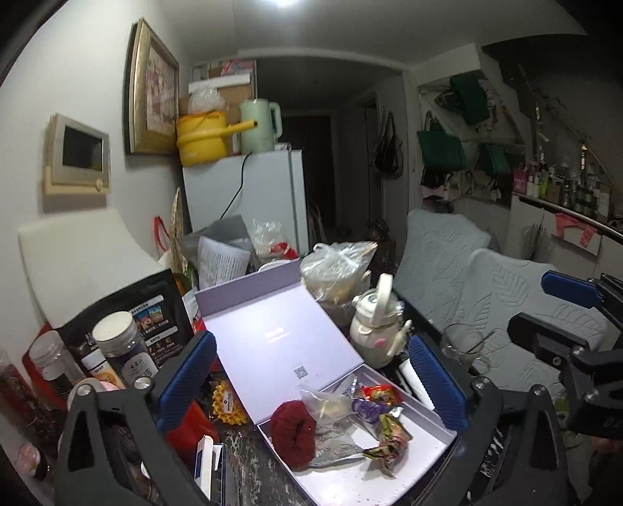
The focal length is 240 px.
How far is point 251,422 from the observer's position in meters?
0.33

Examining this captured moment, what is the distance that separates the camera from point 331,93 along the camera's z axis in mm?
2429

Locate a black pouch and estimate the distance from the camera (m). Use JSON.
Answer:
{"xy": [170, 325], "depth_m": 0.324}

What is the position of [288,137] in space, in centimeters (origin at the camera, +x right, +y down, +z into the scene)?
(-34.8, -199.7, 343.0)

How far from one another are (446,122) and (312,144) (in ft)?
7.65

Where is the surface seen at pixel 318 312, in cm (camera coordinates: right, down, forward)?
(1.6, 9.9, 47.4)

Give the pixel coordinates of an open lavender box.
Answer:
(350, 467)

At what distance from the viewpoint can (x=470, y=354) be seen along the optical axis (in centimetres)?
32.4

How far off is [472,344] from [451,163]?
1767 mm

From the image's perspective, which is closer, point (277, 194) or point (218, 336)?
point (218, 336)

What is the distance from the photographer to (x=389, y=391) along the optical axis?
330 millimetres

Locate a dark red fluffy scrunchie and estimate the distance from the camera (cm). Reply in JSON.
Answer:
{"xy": [292, 432], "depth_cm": 27.4}

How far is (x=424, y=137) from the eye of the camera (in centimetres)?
154.4

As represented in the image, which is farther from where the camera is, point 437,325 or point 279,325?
point 437,325

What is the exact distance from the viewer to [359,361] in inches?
16.08

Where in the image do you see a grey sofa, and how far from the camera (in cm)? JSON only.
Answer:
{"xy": [486, 296], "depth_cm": 48.8}

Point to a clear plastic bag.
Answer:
[327, 405]

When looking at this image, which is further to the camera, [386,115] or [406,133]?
[386,115]

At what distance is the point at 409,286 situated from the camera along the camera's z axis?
950 millimetres

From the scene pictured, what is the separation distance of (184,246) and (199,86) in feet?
2.87

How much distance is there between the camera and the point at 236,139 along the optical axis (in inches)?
39.47

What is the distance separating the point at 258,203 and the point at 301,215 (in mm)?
199
